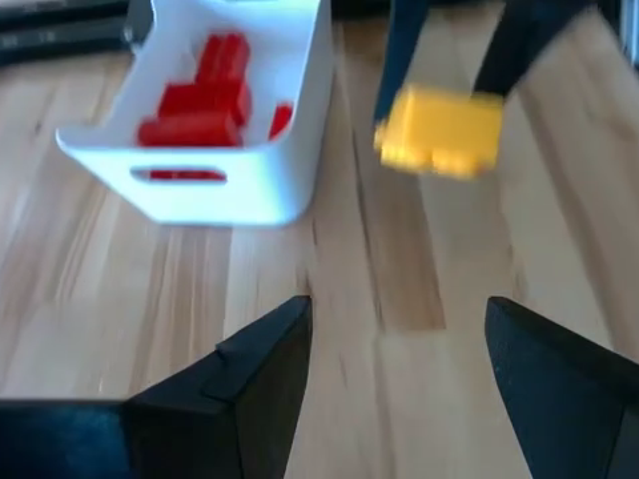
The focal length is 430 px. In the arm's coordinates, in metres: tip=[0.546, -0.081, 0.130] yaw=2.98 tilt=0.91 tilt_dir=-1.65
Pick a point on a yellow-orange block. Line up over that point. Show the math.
Yellow-orange block: at (438, 132)
Spot straight below the gripper: (415, 420)
Offset right in the image ≈ 0.015 m
Offset up in the image ≈ 0.074 m
Image right, in the arm's axes = (cos(yaw), sin(yaw)) = (cos(2.98), sin(2.98)) = (-0.987, 0.161)
Image up, in the arm's axes = (-sin(yaw), cos(yaw)) = (-0.161, -0.987)
Move = offset right · image right + offset up · image up = 0.015 · (-0.987, 0.161) + 0.074 · (-0.161, -0.987) = (-0.027, -0.071) m
Target = tip + move = (0.546, -0.081) + (-0.027, -0.071) = (0.519, -0.152) m
Length of the move = √((-0.027)² + (-0.071)²) = 0.076 m
Lined up before moving (within 0.02 m)? 0.076 ≥ 0.02, so no
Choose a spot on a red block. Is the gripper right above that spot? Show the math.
Red block: at (196, 128)
Spot straight below the gripper: (415, 420)
Offset right in the image ≈ -0.140 m
Offset up in the image ≈ 0.186 m
Image right, in the arm's axes = (cos(yaw), sin(yaw)) = (cos(2.98), sin(2.98)) = (-0.987, 0.161)
Image up, in the arm's axes = (-sin(yaw), cos(yaw)) = (-0.161, -0.987)
Move = offset right · image right + offset up · image up = -0.140 · (-0.987, 0.161) + 0.186 · (-0.161, -0.987) = (0.108, -0.206) m
Target = tip + move = (0.546, -0.081) + (0.108, -0.206) = (0.654, -0.287) m
Length of the move = √(0.108² + (-0.206)²) = 0.233 m
Lined up (within 0.02 m)? 0.233 ≥ 0.02, so no
